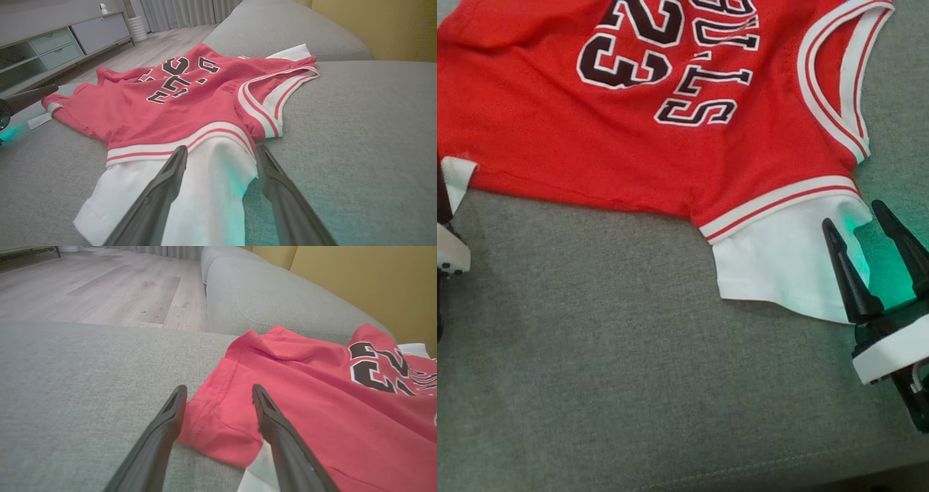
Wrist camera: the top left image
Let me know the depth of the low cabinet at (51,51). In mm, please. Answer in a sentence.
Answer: Along the camera's viewing axis, the low cabinet at (51,51) is 1591 mm out.
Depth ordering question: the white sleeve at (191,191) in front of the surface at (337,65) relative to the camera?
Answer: Yes
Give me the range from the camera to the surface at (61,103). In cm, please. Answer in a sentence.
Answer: In this image, the depth of the surface at (61,103) is roughly 28.0 cm.
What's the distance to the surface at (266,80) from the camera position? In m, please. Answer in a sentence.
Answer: Looking through the camera, the surface at (266,80) is about 0.236 m away.
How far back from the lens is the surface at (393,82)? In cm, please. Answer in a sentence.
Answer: Relative to the camera, the surface at (393,82) sits at a depth of 20.8 cm.
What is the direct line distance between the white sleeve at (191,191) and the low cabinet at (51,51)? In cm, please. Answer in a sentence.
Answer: The direct distance between the white sleeve at (191,191) and the low cabinet at (51,51) works out to 237.9 cm.
